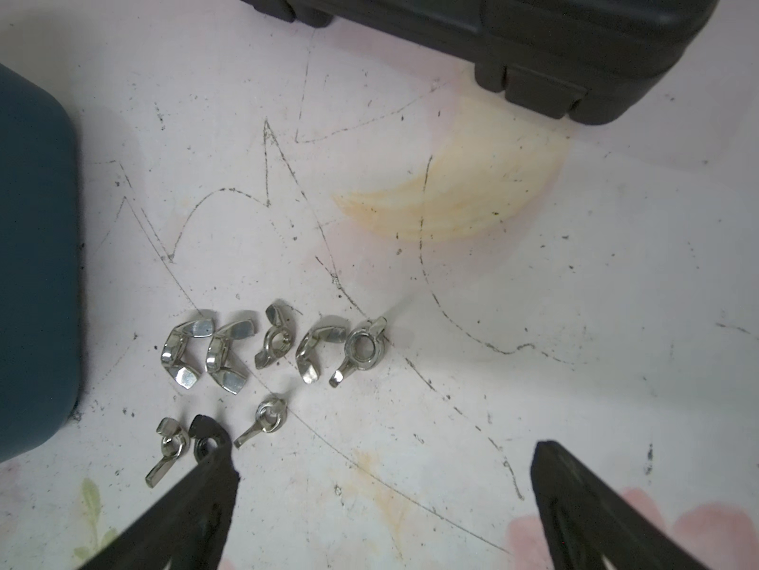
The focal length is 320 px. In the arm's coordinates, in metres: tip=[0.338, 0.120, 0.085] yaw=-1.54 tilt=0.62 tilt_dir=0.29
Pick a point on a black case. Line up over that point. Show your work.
Black case: pixel (575, 58)
Where the gripper would land: (408, 404)
Gap right in the image: about 0.067 m
Gap up in the image: about 0.129 m
Image right, in the arm's axes = (cos(yaw), sin(yaw)) = (cos(-1.54), sin(-1.54)) = (0.031, -1.000)
Image up, in the arm's axes = (-sin(yaw), cos(yaw)) = (1.000, 0.031)
Move = gap right * image right + gap up * image up = 0.067 * (0.031, -1.000) + 0.129 * (1.000, 0.031) = (0.131, -0.063) m
Target = tip + move = (0.338, 0.120) + (0.131, -0.063) = (0.469, 0.057) m
Length of the move = sqrt(0.131^2 + (-0.063)^2) = 0.145 m
Already lined up (within 0.02 m)? 0.145 >= 0.02, so no
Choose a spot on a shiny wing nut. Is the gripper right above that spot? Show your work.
Shiny wing nut: pixel (195, 329)
Where the gripper would land: (408, 404)
Gap right in the image: about -0.122 m
Gap up in the image: about 0.034 m
Image right, in the arm's axes = (cos(yaw), sin(yaw)) = (cos(-1.54), sin(-1.54)) = (0.031, -1.000)
Image up, in the arm's axes = (-sin(yaw), cos(yaw)) = (1.000, 0.031)
Move = gap right * image right + gap up * image up = -0.122 * (0.031, -1.000) + 0.034 * (1.000, 0.031) = (0.030, 0.123) m
Target = tip + move = (0.338, 0.120) + (0.030, 0.123) = (0.368, 0.243) m
Length of the move = sqrt(0.030^2 + 0.123^2) = 0.127 m
Lined up (within 0.02 m)? 0.127 >= 0.02, so no
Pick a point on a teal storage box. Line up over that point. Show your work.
Teal storage box: pixel (5, 305)
Where the gripper would land: (408, 404)
Gap right in the image: about -0.196 m
Gap up in the image: about 0.044 m
Image right, in the arm's axes = (cos(yaw), sin(yaw)) = (cos(-1.54), sin(-1.54)) = (0.031, -1.000)
Image up, in the arm's axes = (-sin(yaw), cos(yaw)) = (1.000, 0.031)
Move = gap right * image right + gap up * image up = -0.196 * (0.031, -1.000) + 0.044 * (1.000, 0.031) = (0.038, 0.197) m
Target = tip + move = (0.338, 0.120) + (0.038, 0.197) = (0.376, 0.317) m
Length of the move = sqrt(0.038^2 + 0.197^2) = 0.201 m
Already lined up (within 0.02 m)? 0.201 >= 0.02, so no
